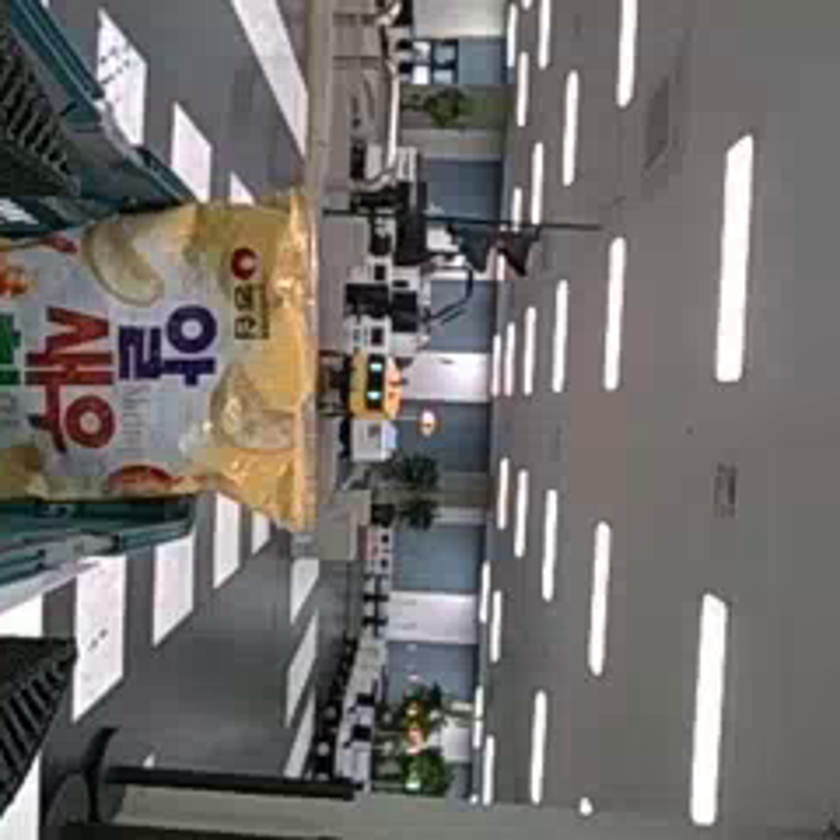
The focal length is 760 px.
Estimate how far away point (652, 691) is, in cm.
496.7
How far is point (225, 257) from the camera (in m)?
0.409
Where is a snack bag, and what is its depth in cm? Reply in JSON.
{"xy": [117, 334], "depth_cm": 40.2}
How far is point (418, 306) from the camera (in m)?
9.708
